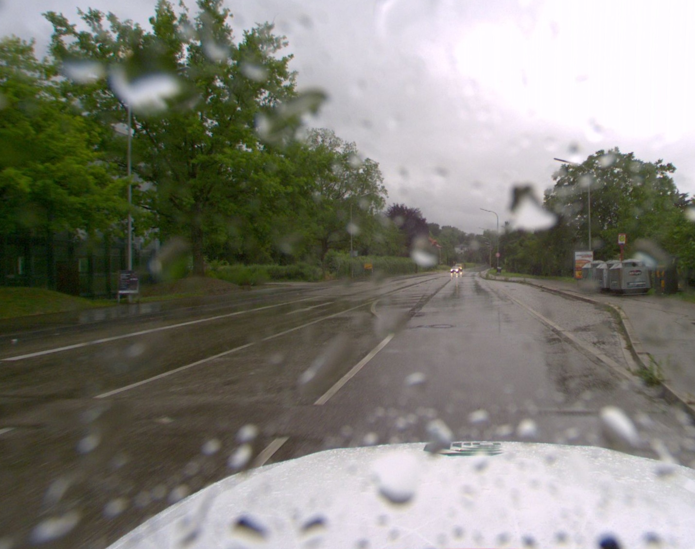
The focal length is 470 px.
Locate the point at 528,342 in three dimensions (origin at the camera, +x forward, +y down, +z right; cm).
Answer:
(877, 134, 357)

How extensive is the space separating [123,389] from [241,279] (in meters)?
29.4

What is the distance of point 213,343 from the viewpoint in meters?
10.4

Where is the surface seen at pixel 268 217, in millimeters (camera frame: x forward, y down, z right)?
(31533, -3587, -4581)

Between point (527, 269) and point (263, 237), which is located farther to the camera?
point (527, 269)

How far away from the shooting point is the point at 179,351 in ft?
31.4

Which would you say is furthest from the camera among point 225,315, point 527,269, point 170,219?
point 527,269

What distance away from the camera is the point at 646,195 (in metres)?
29.1

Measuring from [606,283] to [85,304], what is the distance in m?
21.6

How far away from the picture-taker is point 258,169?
2449cm

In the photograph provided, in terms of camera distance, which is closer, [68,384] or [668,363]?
[668,363]

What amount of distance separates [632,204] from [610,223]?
715 centimetres

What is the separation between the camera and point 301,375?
22.9 ft

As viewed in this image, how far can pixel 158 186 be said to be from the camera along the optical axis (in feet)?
92.1

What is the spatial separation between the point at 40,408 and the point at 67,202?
38.8 ft

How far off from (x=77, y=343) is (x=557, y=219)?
132 ft

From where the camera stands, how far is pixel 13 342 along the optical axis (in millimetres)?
11927

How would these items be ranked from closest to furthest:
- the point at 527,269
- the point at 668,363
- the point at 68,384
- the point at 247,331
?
1. the point at 668,363
2. the point at 68,384
3. the point at 247,331
4. the point at 527,269

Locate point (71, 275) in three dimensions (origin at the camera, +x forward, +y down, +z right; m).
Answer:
(26.55, -0.01, -12.78)

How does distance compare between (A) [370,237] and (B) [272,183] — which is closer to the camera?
(B) [272,183]

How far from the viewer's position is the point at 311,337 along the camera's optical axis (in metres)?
10.7

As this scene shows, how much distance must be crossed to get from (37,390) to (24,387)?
39 cm

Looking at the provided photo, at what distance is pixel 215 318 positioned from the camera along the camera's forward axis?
1524cm
